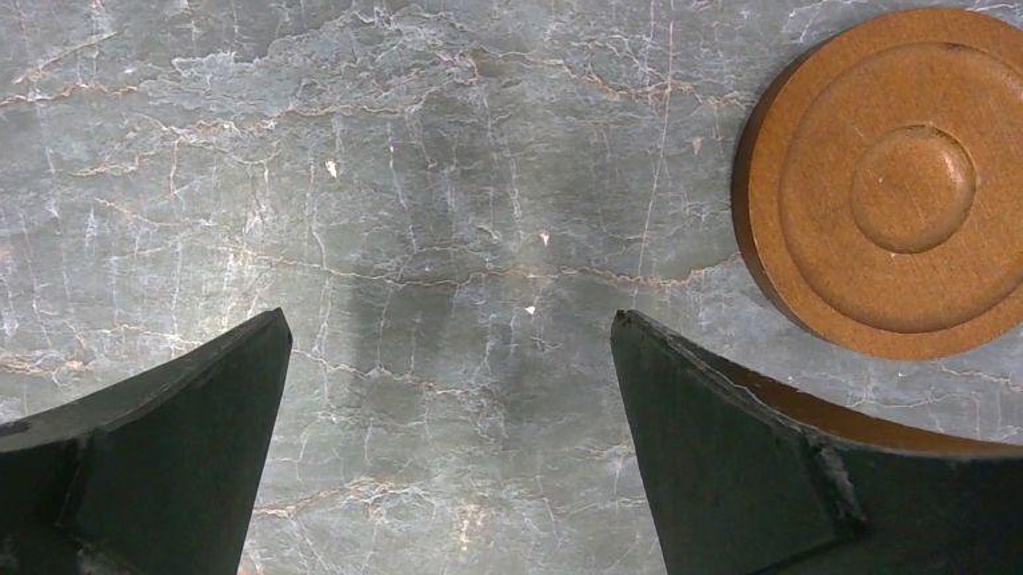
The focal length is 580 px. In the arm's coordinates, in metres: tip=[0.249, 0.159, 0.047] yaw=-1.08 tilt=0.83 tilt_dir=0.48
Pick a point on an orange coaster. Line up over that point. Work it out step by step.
Orange coaster: at (879, 171)
Spot straight below the gripper: (448, 300)
Offset right in the image ≈ 0.138 m
Offset up in the image ≈ 0.042 m
Image right, in the arm's axes = (cos(yaw), sin(yaw)) = (cos(-1.08), sin(-1.08)) = (0.471, -0.882)
Image up, in the arm's axes = (-sin(yaw), cos(yaw)) = (0.882, 0.471)
Move = offset right · image right + offset up · image up = 0.138 · (0.471, -0.882) + 0.042 · (0.882, 0.471) = (0.102, -0.102) m
Target = tip + move = (0.249, 0.159) + (0.102, -0.102) = (0.351, 0.057) m
Distance to move = √(0.102² + (-0.102)²) = 0.144 m
Lined up before the move (within 0.02 m)? 0.144 ≥ 0.02, so no
